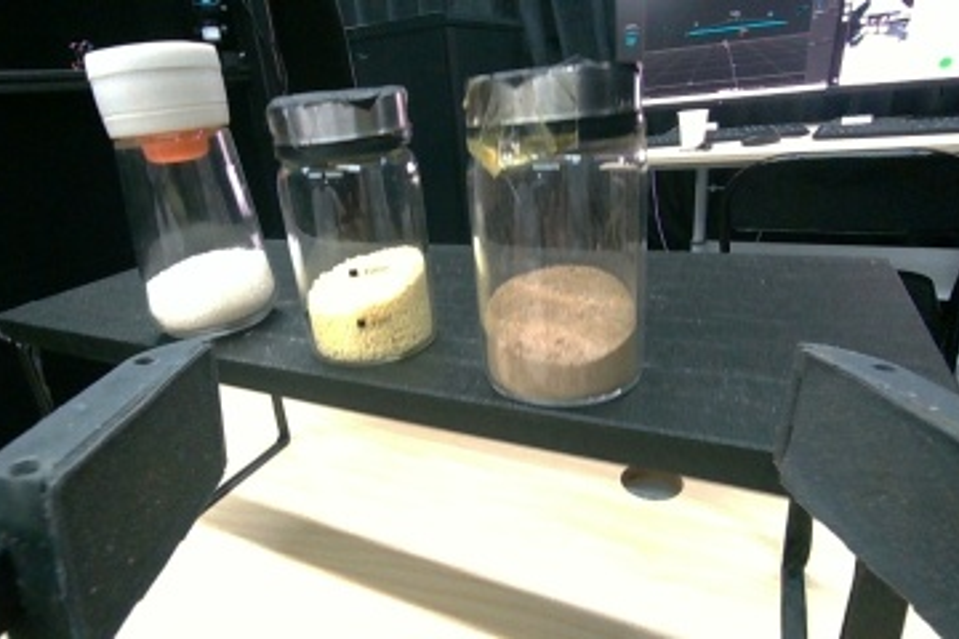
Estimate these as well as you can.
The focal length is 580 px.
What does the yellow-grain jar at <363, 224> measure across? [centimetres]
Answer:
5.4 centimetres or so.
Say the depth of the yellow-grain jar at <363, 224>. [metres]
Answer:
That's 0.219 metres.
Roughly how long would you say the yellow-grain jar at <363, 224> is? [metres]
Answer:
I'd guess 0.105 metres.
